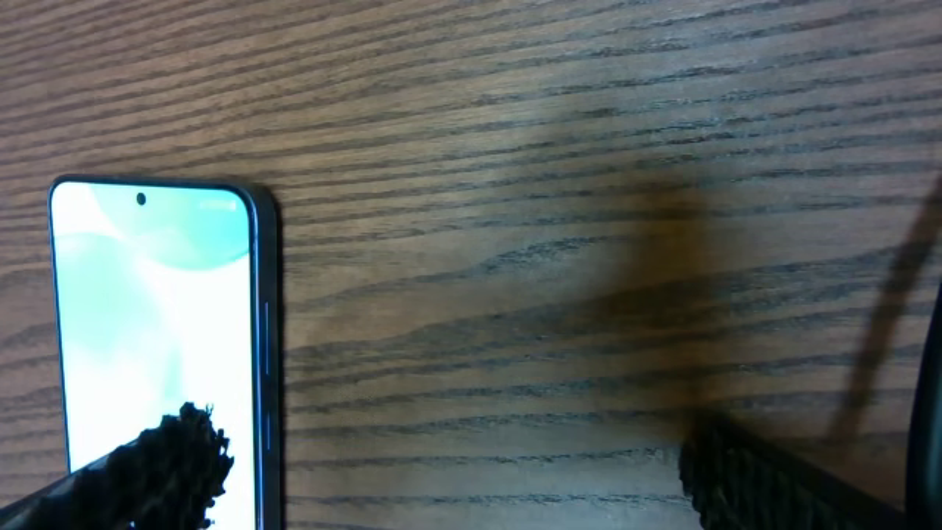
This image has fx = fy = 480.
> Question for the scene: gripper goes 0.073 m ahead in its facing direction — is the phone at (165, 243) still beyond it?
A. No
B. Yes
A. No
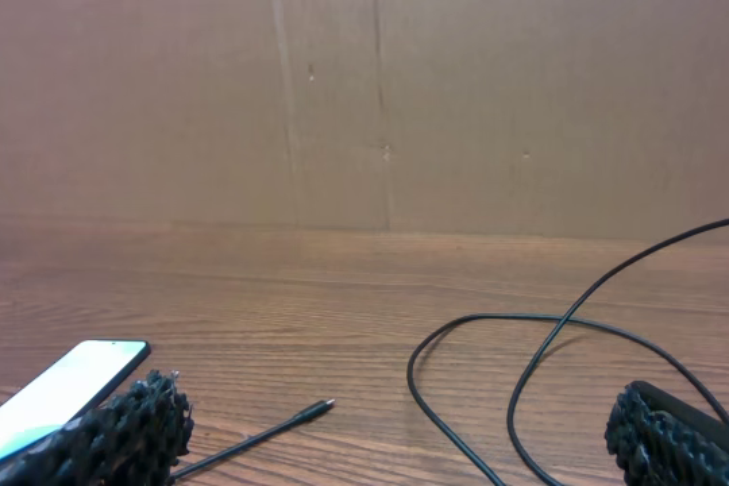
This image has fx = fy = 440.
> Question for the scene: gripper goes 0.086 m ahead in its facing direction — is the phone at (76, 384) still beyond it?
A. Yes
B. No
A. Yes
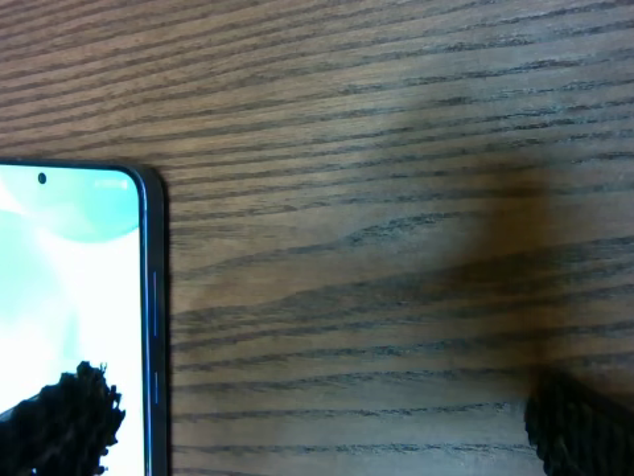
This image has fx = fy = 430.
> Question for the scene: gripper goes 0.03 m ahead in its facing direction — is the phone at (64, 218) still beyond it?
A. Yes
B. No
A. Yes
